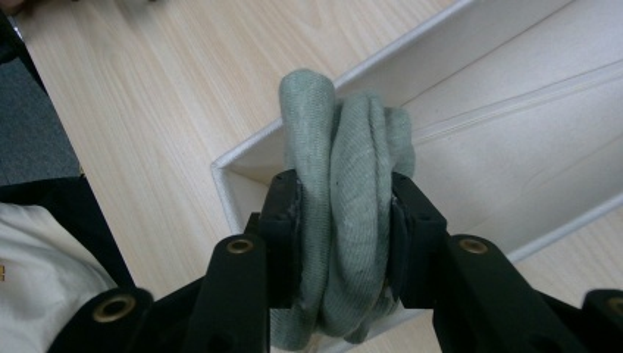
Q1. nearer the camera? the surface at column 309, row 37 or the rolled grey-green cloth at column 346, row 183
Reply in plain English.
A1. The rolled grey-green cloth at column 346, row 183.

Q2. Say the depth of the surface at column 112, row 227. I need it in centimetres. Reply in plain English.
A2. Its depth is about 26.8 cm.

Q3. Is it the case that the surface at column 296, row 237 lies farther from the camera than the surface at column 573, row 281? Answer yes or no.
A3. No.

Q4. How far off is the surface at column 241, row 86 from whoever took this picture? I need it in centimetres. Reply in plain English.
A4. 26.5 cm.

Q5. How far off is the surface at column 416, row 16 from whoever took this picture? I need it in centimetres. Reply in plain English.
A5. About 25.0 cm.

